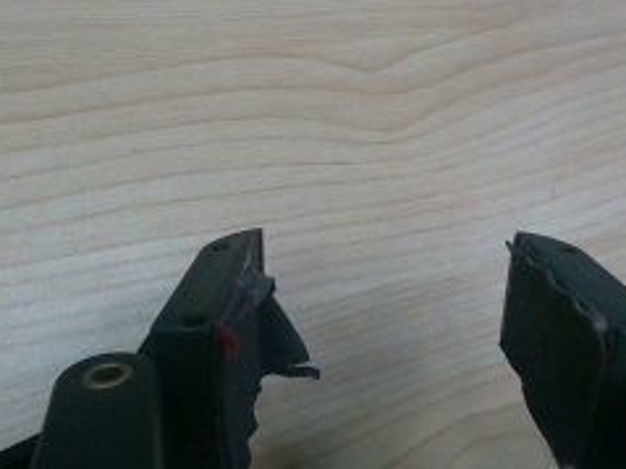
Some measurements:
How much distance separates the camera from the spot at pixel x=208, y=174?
Roughly 156 mm.
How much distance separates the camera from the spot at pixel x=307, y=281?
Roughly 142 mm.
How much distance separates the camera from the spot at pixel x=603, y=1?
Roughly 214 mm.
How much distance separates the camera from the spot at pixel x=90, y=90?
Roughly 168 mm.
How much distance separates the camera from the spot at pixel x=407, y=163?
Roughly 164 mm.
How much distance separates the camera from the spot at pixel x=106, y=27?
Roughly 182 mm.
